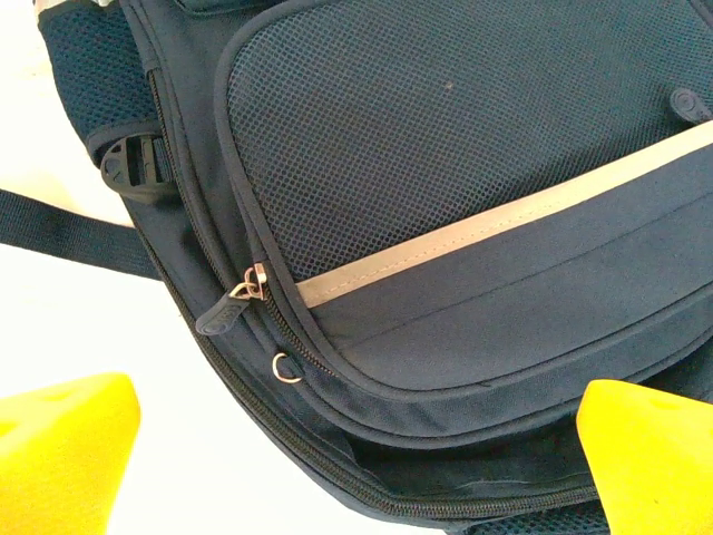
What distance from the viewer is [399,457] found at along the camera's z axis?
18.2 cm

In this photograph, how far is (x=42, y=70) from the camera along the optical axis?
234 millimetres

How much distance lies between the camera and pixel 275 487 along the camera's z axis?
0.222 metres

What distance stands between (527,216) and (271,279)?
0.314ft

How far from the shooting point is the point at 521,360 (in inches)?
6.36

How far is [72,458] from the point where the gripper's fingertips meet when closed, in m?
0.054

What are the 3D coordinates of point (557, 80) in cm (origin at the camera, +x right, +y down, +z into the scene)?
(8.3, -7.6, 17.6)

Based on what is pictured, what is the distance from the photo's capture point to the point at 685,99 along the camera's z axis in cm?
18.8

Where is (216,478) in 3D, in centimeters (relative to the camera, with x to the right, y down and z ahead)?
(-6.9, 10.7, 21.7)

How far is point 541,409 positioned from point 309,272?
12.4cm

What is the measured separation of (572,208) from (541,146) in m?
0.027

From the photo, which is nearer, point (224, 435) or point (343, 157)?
point (343, 157)

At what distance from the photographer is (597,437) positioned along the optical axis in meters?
0.089

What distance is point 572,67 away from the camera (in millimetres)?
179

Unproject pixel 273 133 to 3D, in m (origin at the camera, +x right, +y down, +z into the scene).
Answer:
(-0.027, -0.045, 0.147)

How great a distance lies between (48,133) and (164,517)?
20.8 cm

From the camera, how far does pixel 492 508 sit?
0.556 ft

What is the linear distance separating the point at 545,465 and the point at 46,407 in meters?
0.185

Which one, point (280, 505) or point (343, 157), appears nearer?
point (343, 157)

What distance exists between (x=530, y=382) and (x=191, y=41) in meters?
0.193

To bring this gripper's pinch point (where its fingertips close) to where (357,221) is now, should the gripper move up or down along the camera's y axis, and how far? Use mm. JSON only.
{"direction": "up", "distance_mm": 45}

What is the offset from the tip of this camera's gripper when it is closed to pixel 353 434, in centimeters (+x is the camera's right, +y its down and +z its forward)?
(-0.1, 3.7, 7.6)

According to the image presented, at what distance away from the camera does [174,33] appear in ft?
0.537

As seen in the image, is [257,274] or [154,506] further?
[154,506]

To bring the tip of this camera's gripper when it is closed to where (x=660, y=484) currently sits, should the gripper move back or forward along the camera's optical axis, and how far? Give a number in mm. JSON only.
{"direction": "back", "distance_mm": 24}
